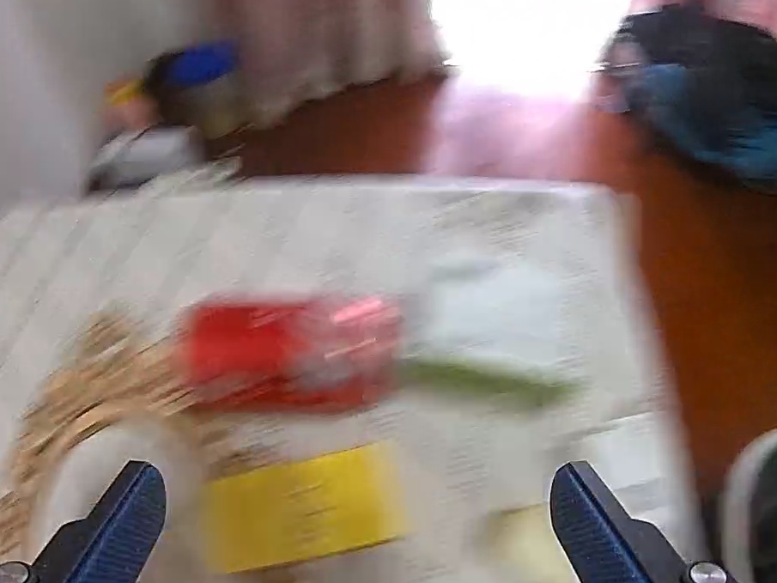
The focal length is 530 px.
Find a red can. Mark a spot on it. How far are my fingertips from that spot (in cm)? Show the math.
Where the fingertips would meet: pixel (353, 455), depth ≈ 13.1 cm
Red can: pixel (314, 353), depth ≈ 26.2 cm
Forward = object depth - fingertip depth = 26.2 - 13.1 = 13.1 cm
Right of the fingertips ≈ -2.0 cm
Down from the fingertips ≈ -1.7 cm
Total distance = √(forward² + right² + down²) = √(13.1² + (-2.0)² + (-1.7)²) = 13.4 cm
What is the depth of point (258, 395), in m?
0.272
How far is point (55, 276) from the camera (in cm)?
36.3
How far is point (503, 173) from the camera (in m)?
0.996
